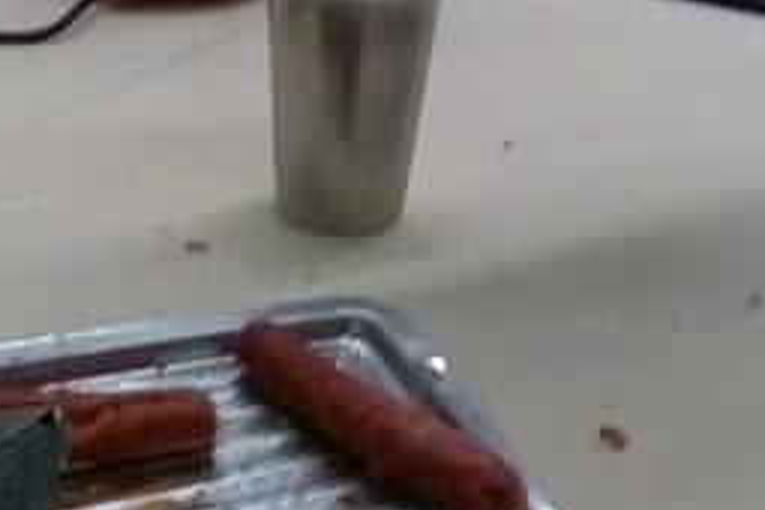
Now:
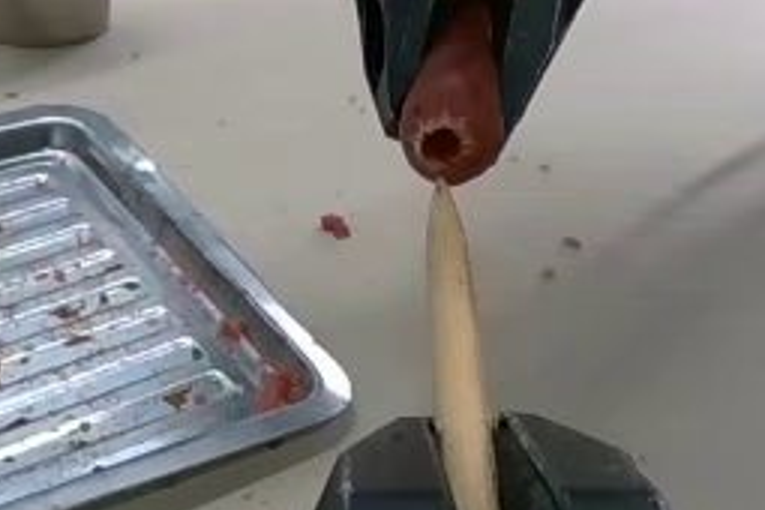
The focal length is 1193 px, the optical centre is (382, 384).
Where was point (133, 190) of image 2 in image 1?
[422, 386]
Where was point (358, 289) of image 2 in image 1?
[634, 506]
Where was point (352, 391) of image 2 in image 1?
out of view
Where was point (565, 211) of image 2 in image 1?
out of view
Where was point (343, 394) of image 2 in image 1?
out of view
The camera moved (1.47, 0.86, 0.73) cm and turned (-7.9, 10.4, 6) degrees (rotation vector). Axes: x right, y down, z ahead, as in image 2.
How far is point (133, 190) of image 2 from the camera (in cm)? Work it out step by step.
Same point in image 1: (422, 386)
Lens distortion: small
Corrected for the turn = (422, 386) rotated by (7.9, -10.4, -6) degrees = (195, 227)
Shift in x = 195 - 133 = 62 px
Pixels from centre = 195 - 382 = -187 px
Depth = (focal length * move right - pixels from centre * move ahead) / shift = (1193 * 1.47 - (-187) * 0.73) / 62 = (1753.71 - (-136.51)) / 62 = 1890.22 / 62 = 30.5 cm
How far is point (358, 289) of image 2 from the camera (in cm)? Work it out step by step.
Same point in image 1: (634, 506)
Lens distortion: small
Corrected for the turn = (634, 506) rotated by (7.9, -10.4, -6) degrees = (416, 325)
Shift in x = 416 - 358 = 58 px
Pixels from centre = 416 - 382 = 34 px
Depth = (focal length * move right - pixels from centre * move ahead) / shift = (1193 * 1.47 - 34 * 0.73) / 58 = (1753.71 - 24.82) / 58 = 1728.89 / 58 = 29.8 cm
